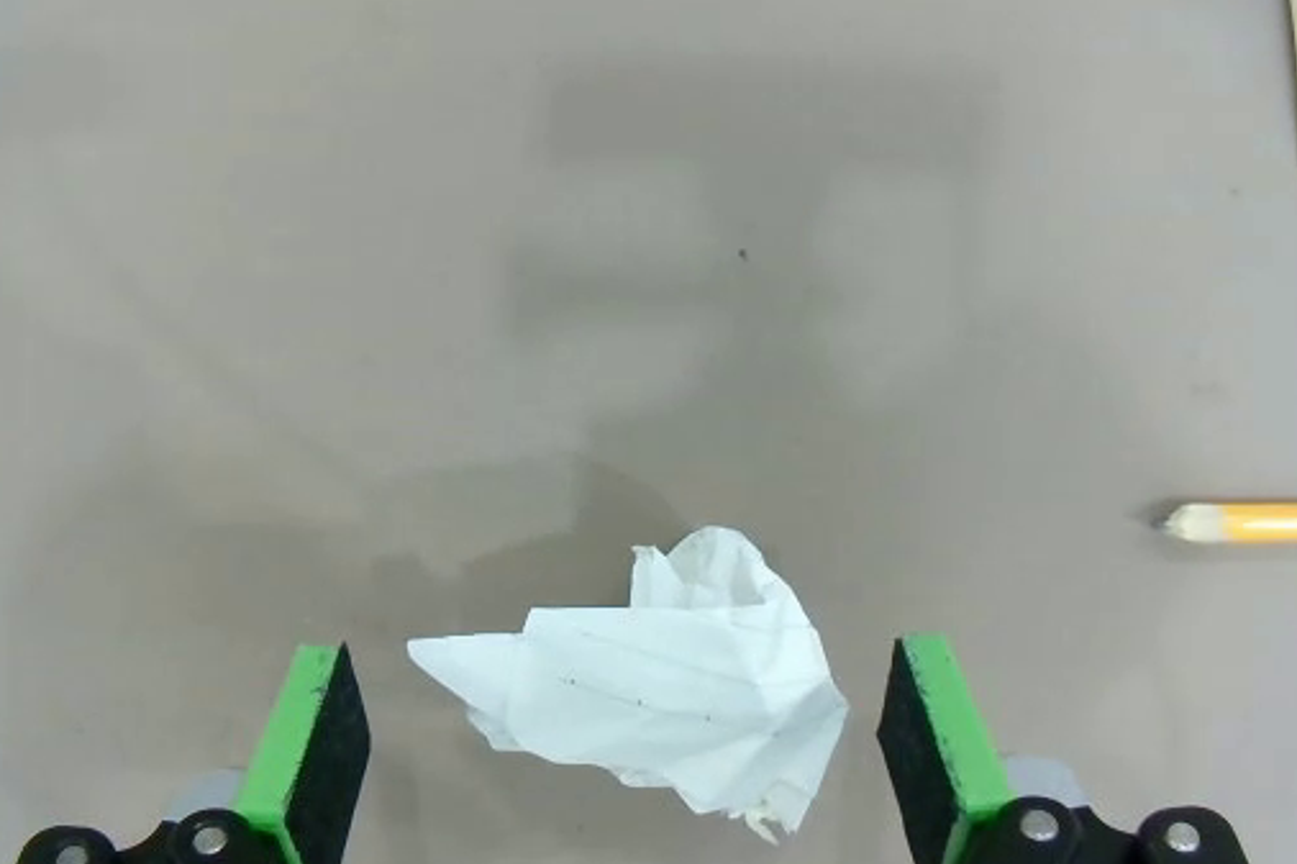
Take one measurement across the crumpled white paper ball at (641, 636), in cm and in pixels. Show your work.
Real size: about 3.5 cm
Edge pixels: (598, 768), (672, 546)
Apparent size = sqrt((672 - 598)^2 + (768 - 546)^2) = 234 px
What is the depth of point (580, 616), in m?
0.125
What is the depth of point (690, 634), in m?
0.122
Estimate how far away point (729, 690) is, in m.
0.122
